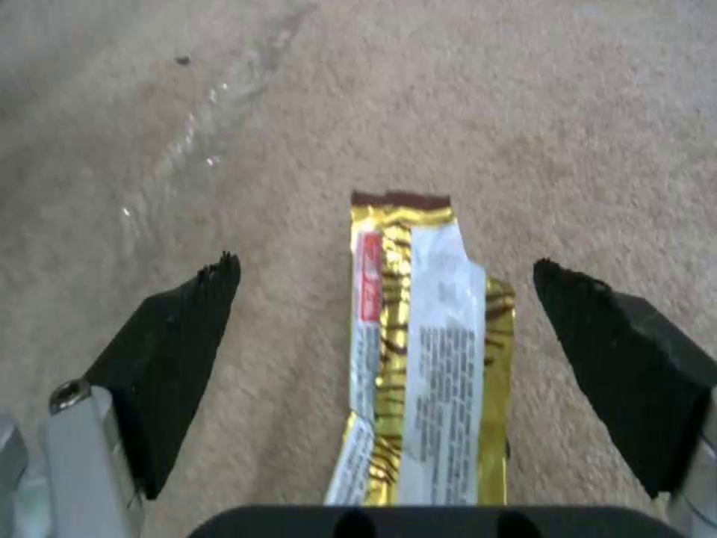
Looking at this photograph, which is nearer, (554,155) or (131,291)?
(131,291)

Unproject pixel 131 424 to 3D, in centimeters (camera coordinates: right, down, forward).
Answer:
(-4.3, 2.2, 6.9)

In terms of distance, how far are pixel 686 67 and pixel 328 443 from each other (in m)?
0.432

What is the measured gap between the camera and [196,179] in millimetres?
271

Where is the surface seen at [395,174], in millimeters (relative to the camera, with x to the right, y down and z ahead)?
(28, -55, 274)

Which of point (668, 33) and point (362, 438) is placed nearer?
point (362, 438)

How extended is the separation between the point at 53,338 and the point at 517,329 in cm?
26.5

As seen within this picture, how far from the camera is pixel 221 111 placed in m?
0.315

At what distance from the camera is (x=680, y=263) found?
0.761 feet

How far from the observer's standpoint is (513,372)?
0.195 meters

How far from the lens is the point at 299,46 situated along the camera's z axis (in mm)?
372

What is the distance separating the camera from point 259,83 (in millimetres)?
338

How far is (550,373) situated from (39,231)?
32.9 cm

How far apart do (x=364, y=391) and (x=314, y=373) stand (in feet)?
0.106

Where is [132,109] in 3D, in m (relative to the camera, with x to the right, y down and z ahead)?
(-0.199, -0.107, 0.318)

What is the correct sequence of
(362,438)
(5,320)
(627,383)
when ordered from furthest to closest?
(5,320) → (362,438) → (627,383)

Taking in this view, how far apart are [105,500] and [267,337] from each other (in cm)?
15.1

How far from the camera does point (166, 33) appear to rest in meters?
0.389

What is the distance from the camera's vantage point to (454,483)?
0.156m

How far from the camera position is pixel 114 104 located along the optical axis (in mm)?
321

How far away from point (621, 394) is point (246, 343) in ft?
0.565

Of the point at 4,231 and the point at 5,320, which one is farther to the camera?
the point at 4,231

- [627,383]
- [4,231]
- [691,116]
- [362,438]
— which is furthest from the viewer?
[691,116]
